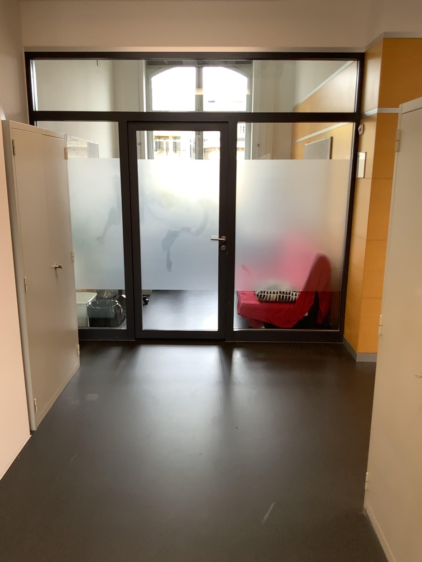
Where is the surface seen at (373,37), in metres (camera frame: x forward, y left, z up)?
(3.91, -1.38, 2.00)

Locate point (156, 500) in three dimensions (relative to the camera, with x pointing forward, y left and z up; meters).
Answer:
(2.33, 0.27, -1.13)

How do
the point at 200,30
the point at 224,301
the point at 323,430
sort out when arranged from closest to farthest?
the point at 323,430
the point at 200,30
the point at 224,301

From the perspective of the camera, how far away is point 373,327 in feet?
13.0

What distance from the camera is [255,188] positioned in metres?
4.29

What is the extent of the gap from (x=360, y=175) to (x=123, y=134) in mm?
2175

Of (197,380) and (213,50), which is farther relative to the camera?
(213,50)

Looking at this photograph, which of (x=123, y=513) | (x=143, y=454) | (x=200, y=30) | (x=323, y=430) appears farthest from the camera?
(x=200, y=30)

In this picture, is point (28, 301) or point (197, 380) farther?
point (197, 380)

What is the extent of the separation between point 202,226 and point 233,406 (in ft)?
5.88

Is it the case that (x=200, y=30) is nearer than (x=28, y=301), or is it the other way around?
(x=28, y=301)

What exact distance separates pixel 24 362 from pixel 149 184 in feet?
7.08

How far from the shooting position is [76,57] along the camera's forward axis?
4020mm

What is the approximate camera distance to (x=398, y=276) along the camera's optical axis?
6.46ft

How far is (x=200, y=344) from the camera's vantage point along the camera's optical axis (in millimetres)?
4426

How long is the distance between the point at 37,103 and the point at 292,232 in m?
2.75

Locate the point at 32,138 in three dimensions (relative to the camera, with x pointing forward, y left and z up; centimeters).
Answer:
(283, 108, 83)

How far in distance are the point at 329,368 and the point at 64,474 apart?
2307mm

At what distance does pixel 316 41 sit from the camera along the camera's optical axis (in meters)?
4.05

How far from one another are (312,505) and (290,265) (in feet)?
8.17

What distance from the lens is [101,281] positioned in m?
4.52

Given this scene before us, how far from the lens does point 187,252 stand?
175 inches

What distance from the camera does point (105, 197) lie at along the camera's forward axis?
14.3 feet
